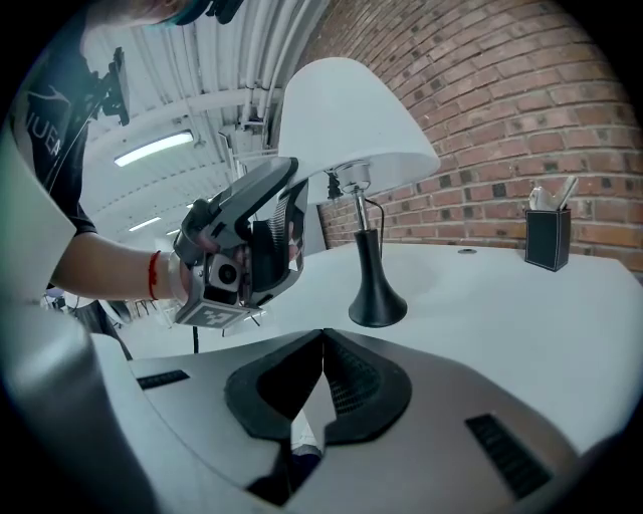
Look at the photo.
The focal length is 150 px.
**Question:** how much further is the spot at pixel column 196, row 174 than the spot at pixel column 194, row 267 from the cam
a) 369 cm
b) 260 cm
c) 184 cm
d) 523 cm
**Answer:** b

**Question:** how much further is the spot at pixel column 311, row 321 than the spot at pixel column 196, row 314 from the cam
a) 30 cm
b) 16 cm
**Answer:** b

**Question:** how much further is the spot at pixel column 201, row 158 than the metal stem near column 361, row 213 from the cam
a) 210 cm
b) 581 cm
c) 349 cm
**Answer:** a

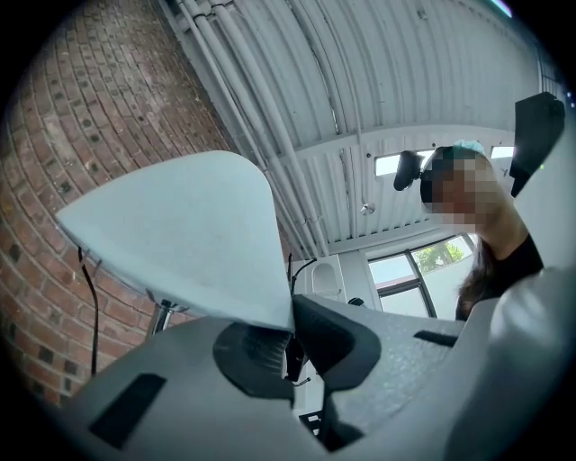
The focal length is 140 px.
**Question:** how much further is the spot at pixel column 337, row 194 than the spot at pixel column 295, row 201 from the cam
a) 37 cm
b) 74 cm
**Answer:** a

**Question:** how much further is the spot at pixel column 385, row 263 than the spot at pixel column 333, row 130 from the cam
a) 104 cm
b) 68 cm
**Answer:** a

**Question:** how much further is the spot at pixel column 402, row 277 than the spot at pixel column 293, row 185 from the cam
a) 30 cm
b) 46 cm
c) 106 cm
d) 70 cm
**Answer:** b

